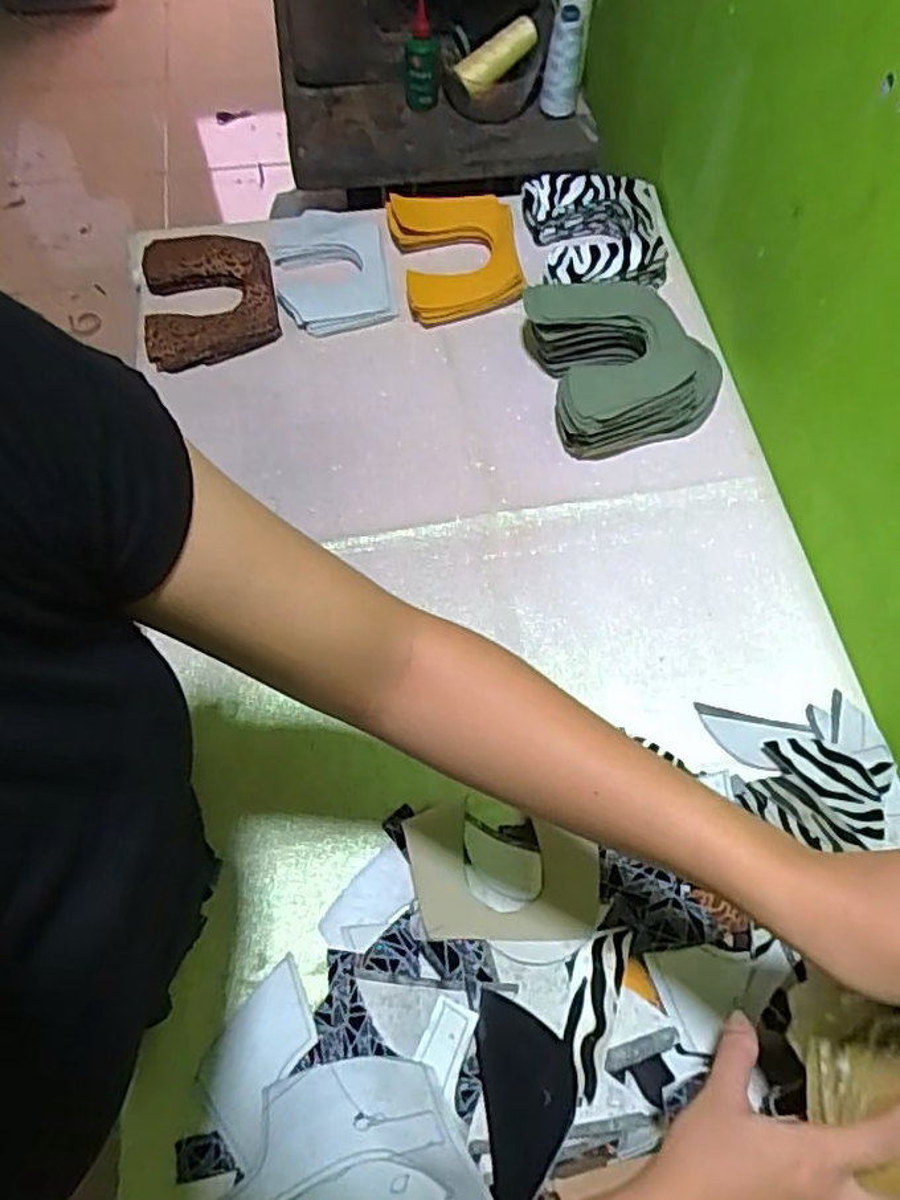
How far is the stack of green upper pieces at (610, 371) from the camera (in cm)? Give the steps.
Edges: (531, 358), (717, 358)
True size ≈ 18.3 cm
Size in the image = 717 - 531 = 186 px
Focal length ≈ 750 px
Depth = focal length × true size / size in the image = 750 × 18.3 / 186 = 73.8 cm
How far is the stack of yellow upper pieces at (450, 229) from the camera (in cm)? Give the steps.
Edges: (393, 242), (516, 242)
True size ≈ 13.4 cm
Size in the image = 516 - 393 = 123 px
Depth = focal length × true size / size in the image = 750 × 13.4 / 123 = 81.7 cm
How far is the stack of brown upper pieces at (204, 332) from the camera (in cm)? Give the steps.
Edges: (143, 323), (281, 324)
True size ≈ 14.4 cm
Size in the image = √((281 - 143)² + (324 - 323)²) = 138 px
Depth = focal length × true size / size in the image = 750 × 14.4 / 138 = 78.3 cm
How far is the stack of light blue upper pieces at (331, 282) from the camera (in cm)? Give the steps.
Edges: (318, 211), (343, 332)
True size ≈ 13.4 cm
Size in the image = √((343 - 318)² + (332 - 211)²) = 124 px
Depth = focal length × true size / size in the image = 750 × 13.4 / 124 = 81.0 cm
